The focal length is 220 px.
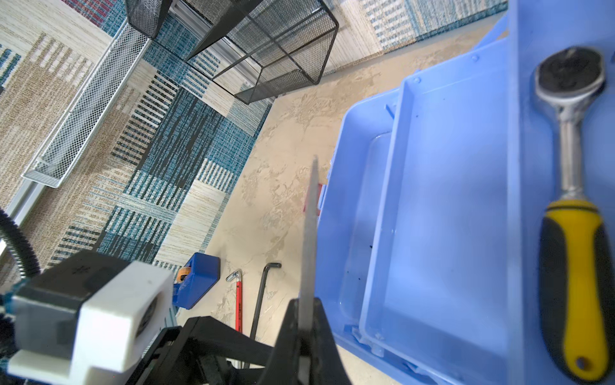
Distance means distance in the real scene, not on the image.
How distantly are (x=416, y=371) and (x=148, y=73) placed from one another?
0.777 metres

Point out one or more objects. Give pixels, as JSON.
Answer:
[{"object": "ratchet wrench", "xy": [572, 233]}]

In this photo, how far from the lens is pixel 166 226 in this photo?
2.151 ft

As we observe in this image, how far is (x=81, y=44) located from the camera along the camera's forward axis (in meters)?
0.501

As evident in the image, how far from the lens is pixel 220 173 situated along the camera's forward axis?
2.392 ft

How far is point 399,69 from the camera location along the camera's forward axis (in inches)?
14.76

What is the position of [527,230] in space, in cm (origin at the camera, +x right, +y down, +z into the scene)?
(10.4, 1.8, 10.1)

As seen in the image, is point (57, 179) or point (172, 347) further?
point (57, 179)

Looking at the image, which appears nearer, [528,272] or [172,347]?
[528,272]

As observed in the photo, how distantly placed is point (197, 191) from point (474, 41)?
724 mm

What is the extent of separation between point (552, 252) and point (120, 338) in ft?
0.590

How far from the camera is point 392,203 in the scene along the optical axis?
19.3cm

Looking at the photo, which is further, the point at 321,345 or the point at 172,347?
the point at 172,347

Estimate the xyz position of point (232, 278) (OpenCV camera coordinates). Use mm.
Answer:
(-161, 187, 488)

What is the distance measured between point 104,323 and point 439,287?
0.190 m

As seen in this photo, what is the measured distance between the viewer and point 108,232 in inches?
22.73

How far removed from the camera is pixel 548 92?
11.4 centimetres

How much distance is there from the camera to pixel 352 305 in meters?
0.272
